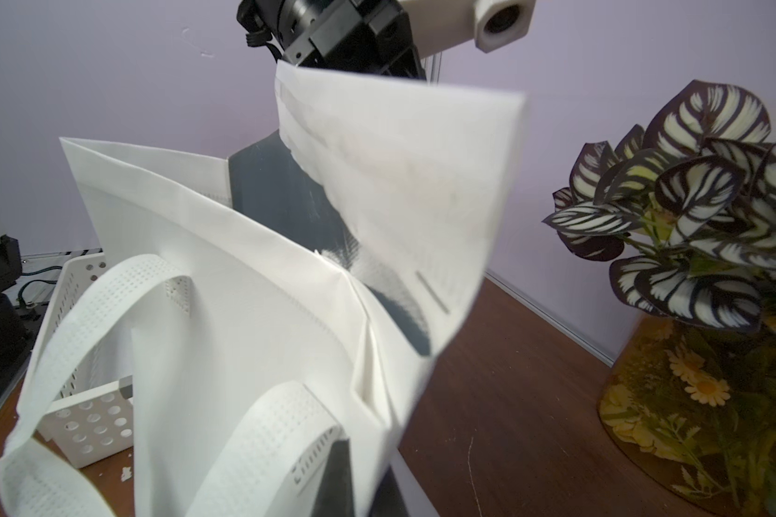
Q: In a depth map where nearer surfaces are rendered brighter, which of the white strap handle @ x=284, y=415 or the amber vase @ x=687, y=403 would appear darker?
A: The amber vase
Q: Scanning the photo from the right edge inward, does the white strap handle @ x=284, y=415 show up later than the amber vase @ x=687, y=403?
A: Yes
Q: If the white strap handle @ x=284, y=415 and the amber vase @ x=687, y=403 were accidentally swapped, on which side of the amber vase @ x=687, y=403 would the white strap handle @ x=284, y=415 then be, left or right?
A: Right
Q: Flicking between left and right images of a stereo camera here, which would appear to jump more: the white strap handle @ x=284, y=415 or the amber vase @ x=687, y=403?
A: The white strap handle
